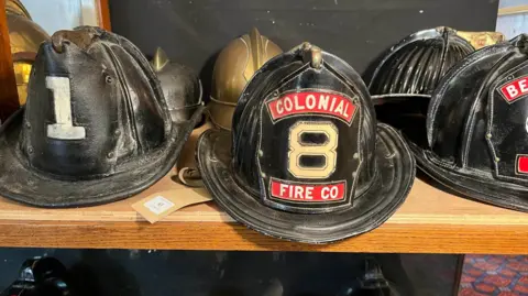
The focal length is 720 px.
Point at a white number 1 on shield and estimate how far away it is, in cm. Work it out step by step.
Location: (63, 111)
Edge pixels: (56, 77), (67, 139)
Size in pixels = sqrt((67 - 56)^2 + (139 - 77)^2) = 63 px
Real size ≈ 8.5 cm
Distance = focal length * real size / size in pixels = 720 * 8.5 / 63 = 97.1 cm
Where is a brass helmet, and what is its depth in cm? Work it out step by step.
Location: (237, 73)
Edge pixels: (211, 121), (259, 33)
Size in pixels = sqrt((259 - 211)^2 + (121 - 33)^2) = 100 px
Real size ≈ 17.4 cm
Distance = focal length * real size / size in pixels = 720 * 17.4 / 100 = 125.3 cm
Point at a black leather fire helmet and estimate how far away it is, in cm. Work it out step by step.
Location: (307, 153)
Edge pixels: (204, 133), (410, 186)
Size in pixels = sqrt((410 - 204)^2 + (186 - 133)^2) = 213 px
Real size ≈ 27.9 cm
Distance = focal length * real size / size in pixels = 720 * 27.9 / 213 = 94.3 cm
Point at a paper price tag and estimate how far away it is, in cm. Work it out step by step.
Location: (168, 203)
Edge pixels: (135, 210), (207, 193)
Size in pixels = sqrt((207 - 135)^2 + (210 - 193)^2) = 74 px
Real size ≈ 9.9 cm
Distance = focal length * real size / size in pixels = 720 * 9.9 / 74 = 96.3 cm
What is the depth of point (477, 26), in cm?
133.4
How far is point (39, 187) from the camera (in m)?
0.989
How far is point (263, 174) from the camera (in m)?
0.947
